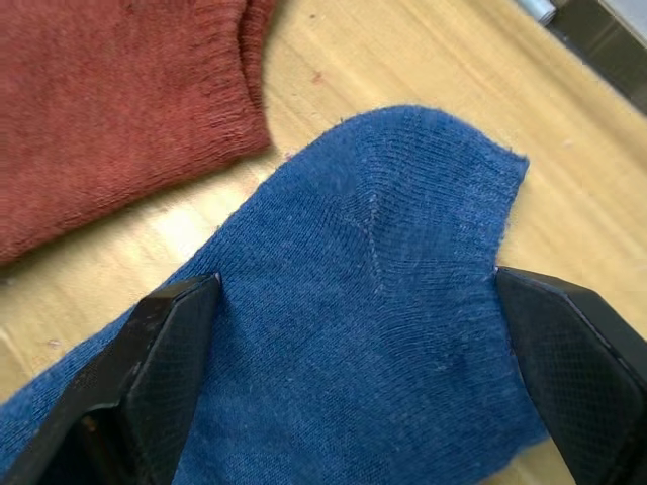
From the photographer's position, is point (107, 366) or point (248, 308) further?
point (248, 308)

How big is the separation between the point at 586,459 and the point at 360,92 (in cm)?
11.1

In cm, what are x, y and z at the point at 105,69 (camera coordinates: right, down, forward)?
(-6.6, -5.1, 11.7)

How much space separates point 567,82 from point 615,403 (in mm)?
113

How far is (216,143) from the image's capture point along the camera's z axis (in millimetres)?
115

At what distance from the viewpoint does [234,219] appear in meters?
0.102

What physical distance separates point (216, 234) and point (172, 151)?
0.032m

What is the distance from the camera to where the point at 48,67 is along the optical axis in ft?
0.383

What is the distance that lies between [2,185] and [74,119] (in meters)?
0.027

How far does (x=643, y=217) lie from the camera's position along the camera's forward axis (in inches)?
4.84

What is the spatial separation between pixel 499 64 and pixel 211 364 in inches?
5.16

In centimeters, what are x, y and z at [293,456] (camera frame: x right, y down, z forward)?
(-0.7, 5.3, 9.5)

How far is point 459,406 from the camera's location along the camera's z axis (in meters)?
0.093

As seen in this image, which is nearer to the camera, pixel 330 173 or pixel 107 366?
pixel 107 366

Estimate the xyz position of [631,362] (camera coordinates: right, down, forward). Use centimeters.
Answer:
(4.7, 1.9, 6.0)

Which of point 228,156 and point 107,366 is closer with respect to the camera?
point 107,366

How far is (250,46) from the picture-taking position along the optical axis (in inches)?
4.85

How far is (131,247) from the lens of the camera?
0.114m

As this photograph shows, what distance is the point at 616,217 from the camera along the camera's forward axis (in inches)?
4.85

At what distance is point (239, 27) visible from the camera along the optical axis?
0.122 m

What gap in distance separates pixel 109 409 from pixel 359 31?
0.129 metres
